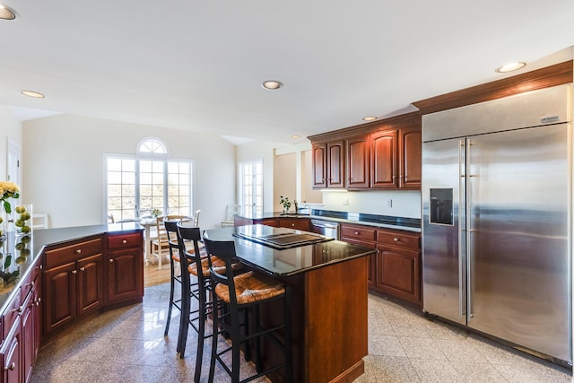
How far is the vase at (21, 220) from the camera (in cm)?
255.5
